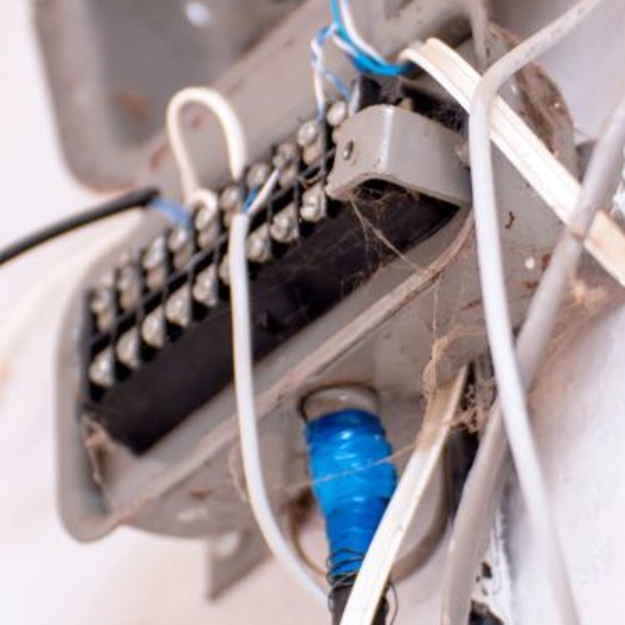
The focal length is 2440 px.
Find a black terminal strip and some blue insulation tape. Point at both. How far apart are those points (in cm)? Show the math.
Black terminal strip: at (286, 281), depth ≈ 61.4 cm
Blue insulation tape: at (350, 483), depth ≈ 60.1 cm
Gap in the image plane ≈ 5.2 cm
Depth gap = 61.4 - 60.1 = 1.3 cm
Straight-line distance = √(gap in the image plane² + depth gap²) = √(5.2² + 1.3²) = 5.4 cm
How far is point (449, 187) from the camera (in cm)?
58.8
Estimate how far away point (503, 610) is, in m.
0.620
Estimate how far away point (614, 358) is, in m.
0.628
